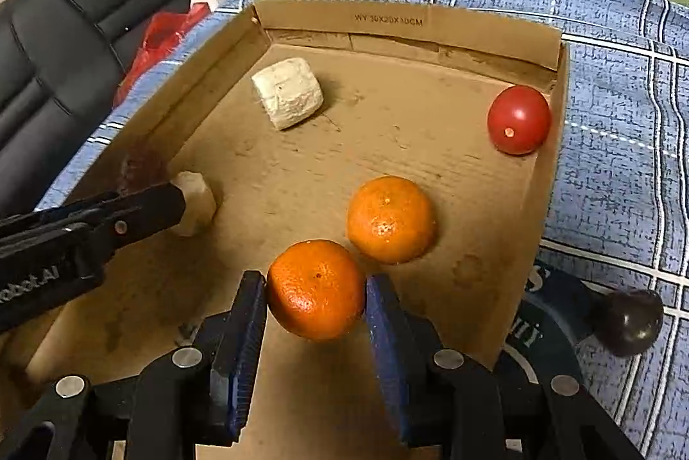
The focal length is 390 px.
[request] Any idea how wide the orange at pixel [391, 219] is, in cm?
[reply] around 3.5 cm
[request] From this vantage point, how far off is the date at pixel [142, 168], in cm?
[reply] around 22.3 cm
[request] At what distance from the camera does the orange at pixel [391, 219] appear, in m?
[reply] around 0.139 m
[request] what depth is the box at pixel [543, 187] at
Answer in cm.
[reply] around 12.5 cm
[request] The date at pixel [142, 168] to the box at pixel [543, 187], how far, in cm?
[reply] around 21.0 cm
